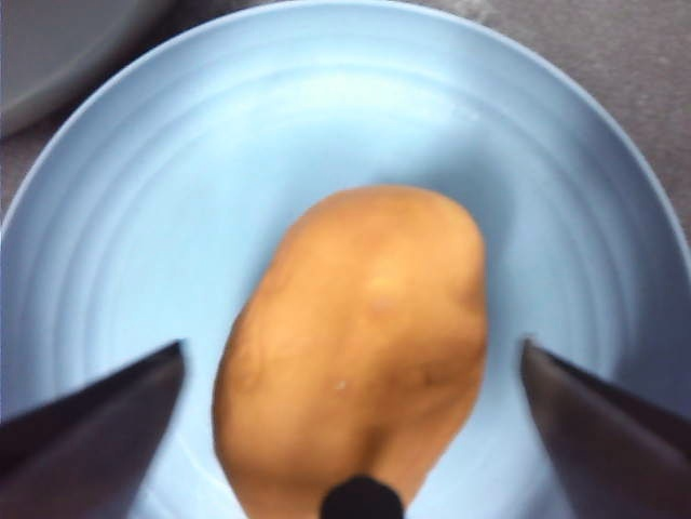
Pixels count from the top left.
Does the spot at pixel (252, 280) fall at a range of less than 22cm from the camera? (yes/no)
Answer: yes
